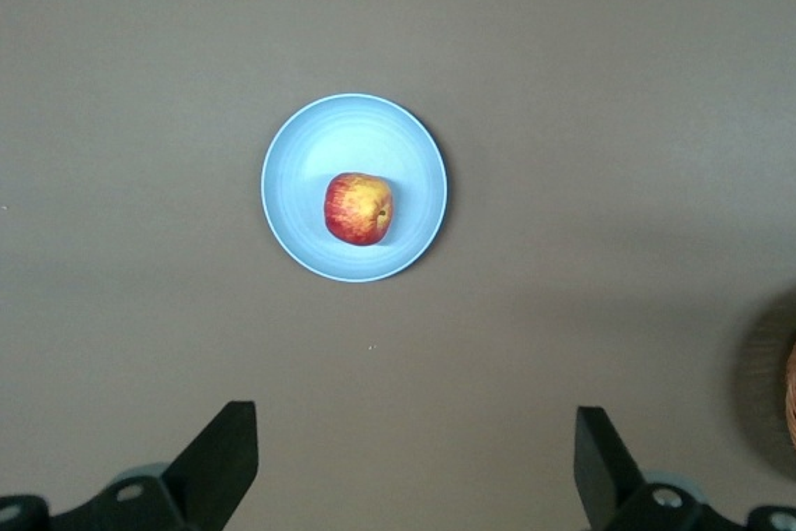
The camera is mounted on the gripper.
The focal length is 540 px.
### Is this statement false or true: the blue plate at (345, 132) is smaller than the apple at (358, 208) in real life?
false

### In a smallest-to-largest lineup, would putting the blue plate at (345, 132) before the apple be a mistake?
yes

